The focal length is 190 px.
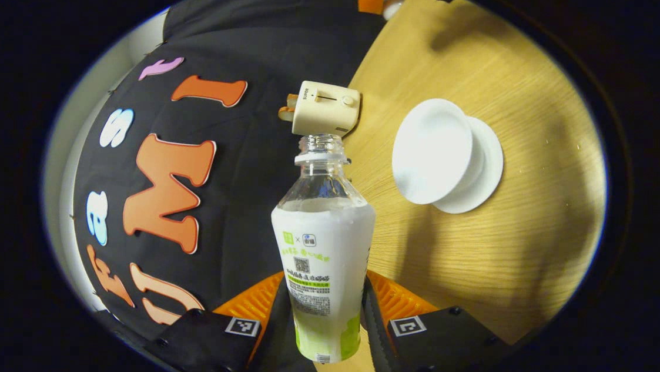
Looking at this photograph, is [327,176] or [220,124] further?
[220,124]

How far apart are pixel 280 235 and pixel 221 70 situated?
2.475 feet

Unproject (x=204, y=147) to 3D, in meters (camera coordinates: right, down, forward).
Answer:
(-0.383, -0.139, 0.473)

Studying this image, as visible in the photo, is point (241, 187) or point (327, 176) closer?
point (327, 176)

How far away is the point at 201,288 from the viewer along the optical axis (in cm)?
37.2

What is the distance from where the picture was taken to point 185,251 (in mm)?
390

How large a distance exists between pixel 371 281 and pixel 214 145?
0.577 m

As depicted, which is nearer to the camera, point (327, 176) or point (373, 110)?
point (327, 176)

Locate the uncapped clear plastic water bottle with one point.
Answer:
[324, 244]

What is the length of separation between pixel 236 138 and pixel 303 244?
1.800 feet

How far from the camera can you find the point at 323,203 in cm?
8.8

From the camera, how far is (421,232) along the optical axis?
6.80 inches

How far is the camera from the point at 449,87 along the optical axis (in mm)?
149

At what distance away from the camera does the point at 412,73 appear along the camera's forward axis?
0.220 metres

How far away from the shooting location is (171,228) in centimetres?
39.0

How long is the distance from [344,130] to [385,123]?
0.171 metres

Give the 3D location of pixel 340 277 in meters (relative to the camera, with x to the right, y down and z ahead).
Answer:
(0.006, 0.053, 0.086)

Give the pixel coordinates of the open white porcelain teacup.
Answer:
(433, 150)

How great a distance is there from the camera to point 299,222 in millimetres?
81
